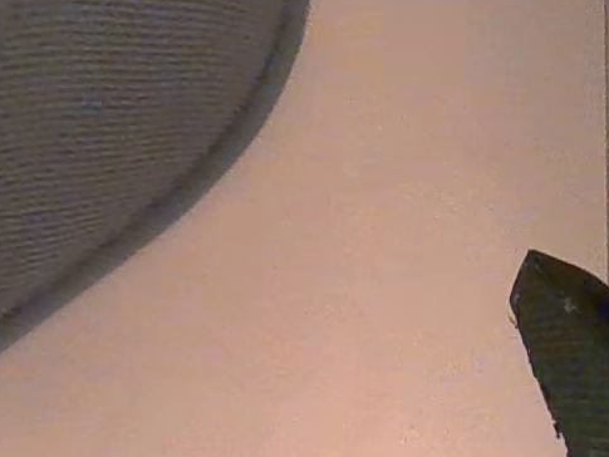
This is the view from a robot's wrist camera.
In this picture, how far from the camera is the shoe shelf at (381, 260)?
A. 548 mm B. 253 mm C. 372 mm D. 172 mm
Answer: B
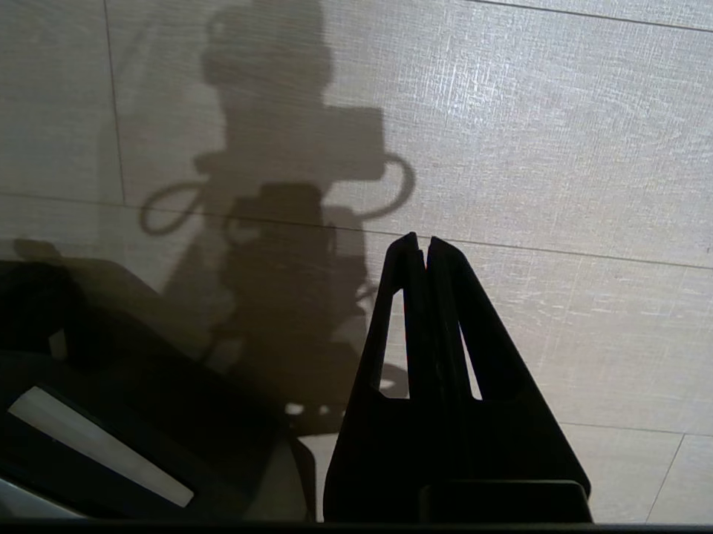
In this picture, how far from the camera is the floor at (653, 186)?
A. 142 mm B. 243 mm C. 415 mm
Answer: C
